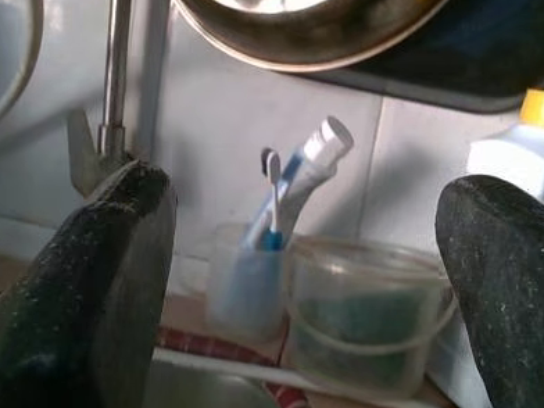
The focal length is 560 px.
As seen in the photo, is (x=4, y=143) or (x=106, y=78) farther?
(x=4, y=143)

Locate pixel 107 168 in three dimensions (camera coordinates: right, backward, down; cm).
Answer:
(-13.4, -44.7, -2.9)

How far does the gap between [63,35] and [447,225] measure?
46.2 centimetres

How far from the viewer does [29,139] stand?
19.94 inches

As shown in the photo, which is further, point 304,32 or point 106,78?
point 106,78

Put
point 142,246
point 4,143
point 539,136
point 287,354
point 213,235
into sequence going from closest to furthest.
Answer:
1. point 142,246
2. point 539,136
3. point 287,354
4. point 213,235
5. point 4,143

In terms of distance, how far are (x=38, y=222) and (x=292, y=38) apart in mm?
303

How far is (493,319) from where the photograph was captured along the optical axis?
0.085 metres

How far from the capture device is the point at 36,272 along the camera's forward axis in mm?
66

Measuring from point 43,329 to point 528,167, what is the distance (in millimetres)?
364

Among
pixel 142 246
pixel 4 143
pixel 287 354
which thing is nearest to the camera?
pixel 142 246

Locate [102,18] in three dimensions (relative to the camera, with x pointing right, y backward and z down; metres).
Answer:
(-0.149, -0.472, -0.163)

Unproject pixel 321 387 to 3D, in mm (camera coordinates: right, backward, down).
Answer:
(34, -396, 126)

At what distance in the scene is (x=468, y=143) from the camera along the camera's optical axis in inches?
17.91

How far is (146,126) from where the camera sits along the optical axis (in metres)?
0.488

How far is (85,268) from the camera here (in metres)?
0.066

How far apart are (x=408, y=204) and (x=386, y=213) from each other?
0.065ft

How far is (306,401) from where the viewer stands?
0.392m

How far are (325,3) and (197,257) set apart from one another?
0.254m

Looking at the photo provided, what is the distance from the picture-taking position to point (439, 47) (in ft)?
1.289

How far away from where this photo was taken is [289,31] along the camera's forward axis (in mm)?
387

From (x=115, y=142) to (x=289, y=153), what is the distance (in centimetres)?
14.7
